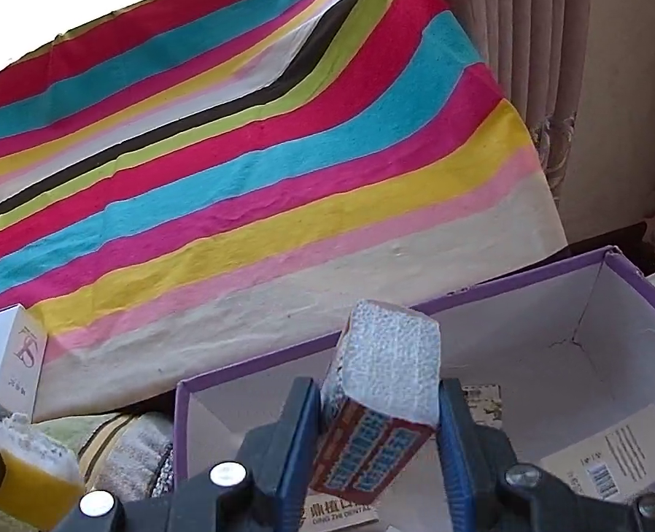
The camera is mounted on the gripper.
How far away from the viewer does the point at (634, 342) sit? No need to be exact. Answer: 26 cm
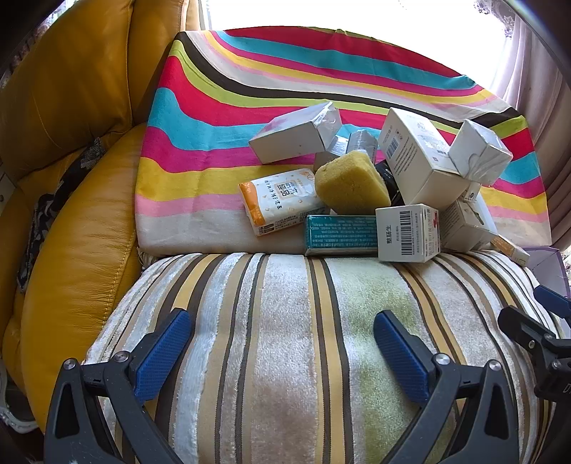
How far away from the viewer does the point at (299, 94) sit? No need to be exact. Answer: 37 cm
